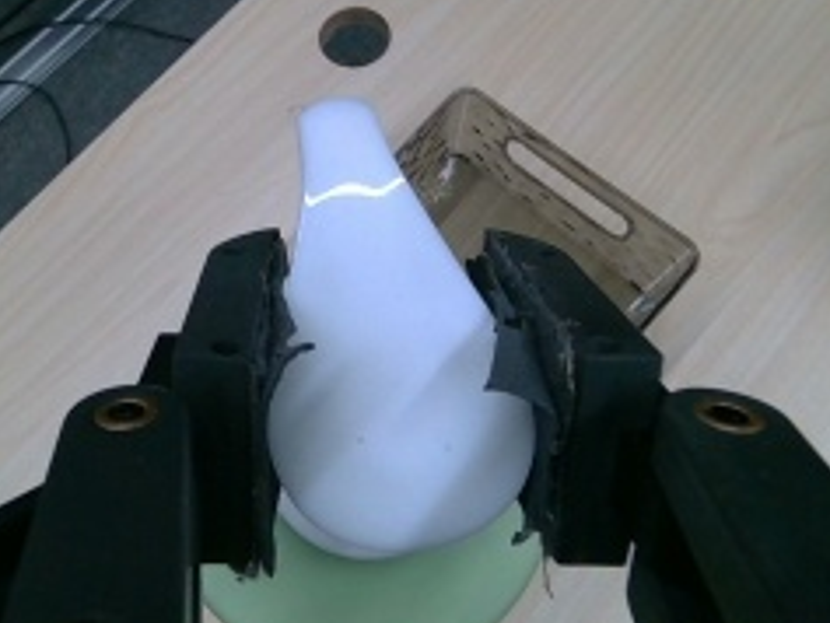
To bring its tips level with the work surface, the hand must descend 339 millimeters.
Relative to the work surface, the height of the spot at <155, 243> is 0 millimeters.
